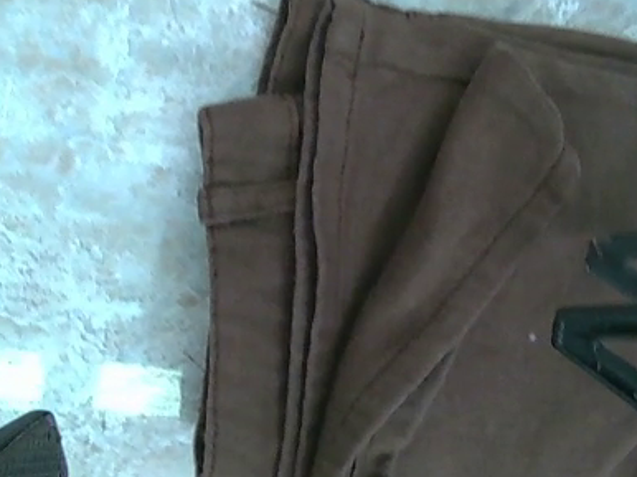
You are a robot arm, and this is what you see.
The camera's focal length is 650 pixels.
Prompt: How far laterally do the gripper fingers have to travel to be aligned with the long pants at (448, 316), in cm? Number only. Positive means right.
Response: +2.8

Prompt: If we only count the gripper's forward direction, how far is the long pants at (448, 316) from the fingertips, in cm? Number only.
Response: 12.1

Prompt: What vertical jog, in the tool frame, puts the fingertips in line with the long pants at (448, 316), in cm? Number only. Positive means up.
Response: -6.2

